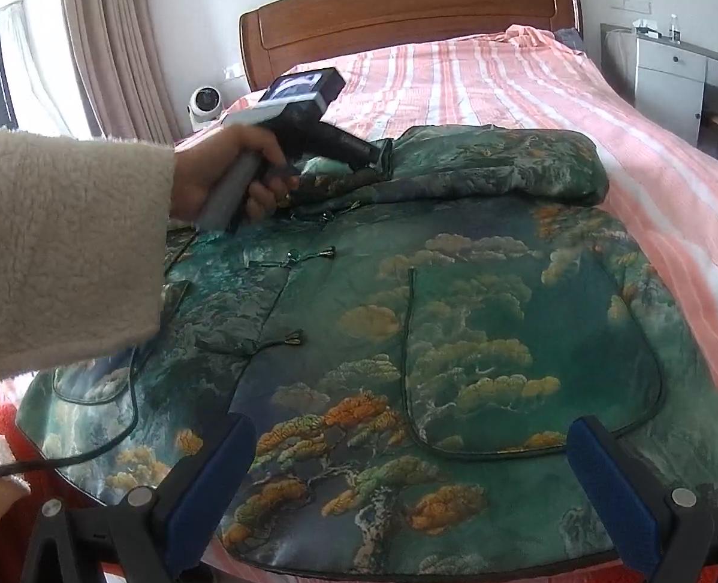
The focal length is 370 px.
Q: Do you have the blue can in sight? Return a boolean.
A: False
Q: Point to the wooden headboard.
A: (411,19)
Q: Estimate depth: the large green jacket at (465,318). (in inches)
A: 8.2 in.
